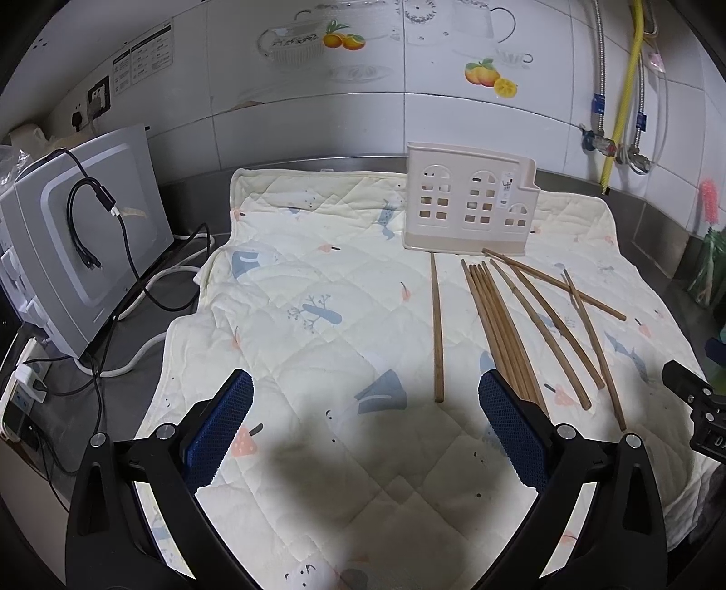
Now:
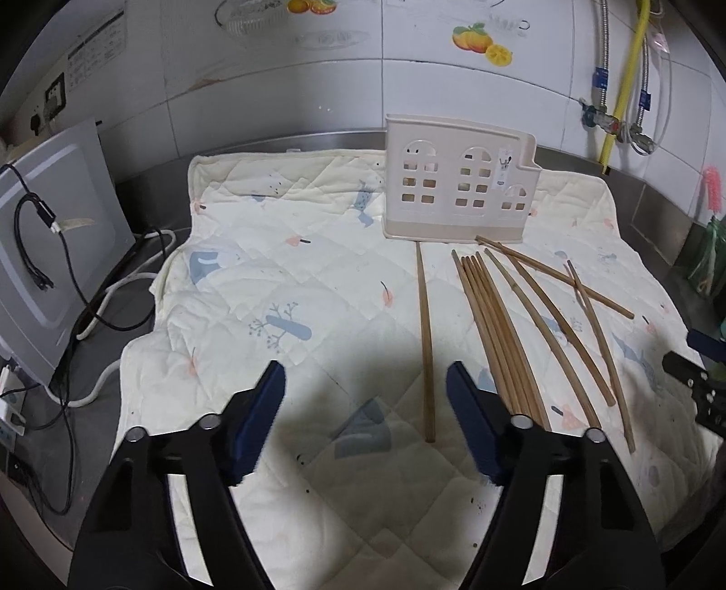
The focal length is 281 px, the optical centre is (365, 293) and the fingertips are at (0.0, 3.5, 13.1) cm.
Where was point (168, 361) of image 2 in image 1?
[213, 336]
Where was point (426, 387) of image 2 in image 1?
[436, 361]
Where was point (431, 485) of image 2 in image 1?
[441, 441]
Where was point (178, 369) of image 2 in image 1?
[222, 343]
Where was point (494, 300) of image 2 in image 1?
[496, 299]
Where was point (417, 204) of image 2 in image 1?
[432, 219]
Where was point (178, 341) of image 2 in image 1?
[222, 321]
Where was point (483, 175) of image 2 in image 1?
[489, 195]
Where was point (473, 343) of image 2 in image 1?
[477, 332]
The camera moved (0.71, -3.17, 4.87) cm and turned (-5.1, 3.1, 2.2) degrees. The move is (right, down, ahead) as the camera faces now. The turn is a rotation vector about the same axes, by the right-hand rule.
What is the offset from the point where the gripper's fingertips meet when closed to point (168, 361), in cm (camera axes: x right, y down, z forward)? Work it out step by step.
Same point in image 1: (213, 336)
Lens distortion: too large to triangulate
Depth: about 19.3 cm
Right of the camera: about -17.0 cm
Down from the camera: about 5.9 cm
From the fingertips = (right, down, depth) - fingertips = (-17.0, 5.9, 19.3) - (0.0, 3.5, 13.1) = (-17.0, 2.4, 6.2) cm
Between the fingers? no
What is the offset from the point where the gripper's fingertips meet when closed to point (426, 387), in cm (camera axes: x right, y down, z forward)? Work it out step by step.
Same point in image 1: (436, 361)
Lens distortion: small
Without the rotation = (436, 361) rotated by (5.1, -3.1, -2.2) degrees = (421, 332)
Parallax in y = 332 - 387 = -55 px
Pixels from centre = 332 - 293 = 39 px
Depth = (focal length * move down - pixels from centre * move ahead) / parallax = (281 * (-3.17) - 39 * 4.87) / (-55) = (-890.77 - 189.93) / (-55) = -1080.7 / (-55) = 19.6 cm
Right of the camera: about 4.5 cm
Down from the camera: about 6.9 cm
From the fingertips = (right, down, depth) - fingertips = (4.5, 6.9, 19.6) - (0.0, 3.5, 13.1) = (4.5, 3.4, 6.5) cm
Between the fingers? no
